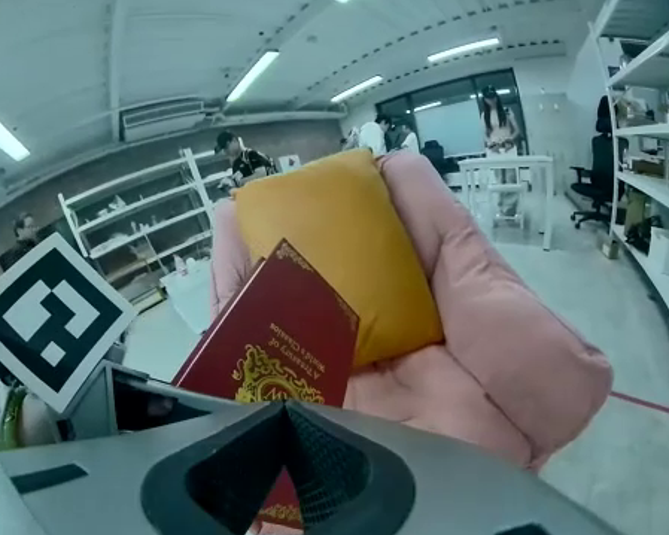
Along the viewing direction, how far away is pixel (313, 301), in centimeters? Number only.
26.2
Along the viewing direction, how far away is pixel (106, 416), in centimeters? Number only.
5.2
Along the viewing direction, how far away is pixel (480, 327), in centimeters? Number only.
34.8
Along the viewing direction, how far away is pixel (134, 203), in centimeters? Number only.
243.3
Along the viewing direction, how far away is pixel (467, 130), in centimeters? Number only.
418.1
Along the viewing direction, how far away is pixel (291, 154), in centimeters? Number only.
456.0
